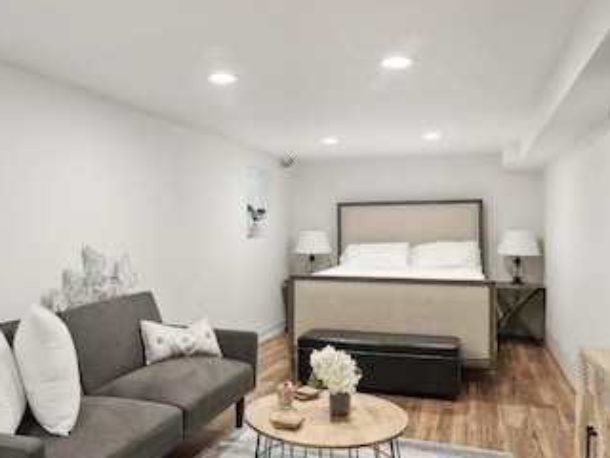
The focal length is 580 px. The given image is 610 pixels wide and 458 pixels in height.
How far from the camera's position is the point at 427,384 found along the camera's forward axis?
4.53m

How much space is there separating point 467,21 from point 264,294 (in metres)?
4.54

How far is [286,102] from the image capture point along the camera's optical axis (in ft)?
13.5

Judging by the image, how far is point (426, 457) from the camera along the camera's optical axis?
3397 millimetres

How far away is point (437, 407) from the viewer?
4.36 meters

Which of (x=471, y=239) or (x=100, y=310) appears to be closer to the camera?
(x=100, y=310)

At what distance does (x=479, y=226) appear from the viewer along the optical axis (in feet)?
23.3

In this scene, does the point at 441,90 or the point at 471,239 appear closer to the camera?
the point at 441,90

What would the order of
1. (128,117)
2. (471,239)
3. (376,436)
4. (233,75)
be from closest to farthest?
(376,436) → (233,75) → (128,117) → (471,239)

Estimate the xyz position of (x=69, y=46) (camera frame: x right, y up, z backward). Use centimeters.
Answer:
(-116, 89, -276)

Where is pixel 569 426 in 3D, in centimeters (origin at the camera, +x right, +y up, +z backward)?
(170, -129, -393)

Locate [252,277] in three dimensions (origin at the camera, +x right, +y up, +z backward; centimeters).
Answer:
(-59, -54, -635)

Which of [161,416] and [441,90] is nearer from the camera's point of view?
[161,416]

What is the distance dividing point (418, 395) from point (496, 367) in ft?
4.17

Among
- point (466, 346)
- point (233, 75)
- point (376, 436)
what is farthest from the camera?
point (466, 346)

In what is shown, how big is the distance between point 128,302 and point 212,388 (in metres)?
0.88

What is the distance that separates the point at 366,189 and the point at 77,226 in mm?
4582

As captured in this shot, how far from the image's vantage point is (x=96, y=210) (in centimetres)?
374

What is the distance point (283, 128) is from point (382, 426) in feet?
10.5

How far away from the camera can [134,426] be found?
101 inches

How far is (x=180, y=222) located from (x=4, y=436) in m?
2.87

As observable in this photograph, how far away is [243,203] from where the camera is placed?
19.9ft

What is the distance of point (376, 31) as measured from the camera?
8.78ft
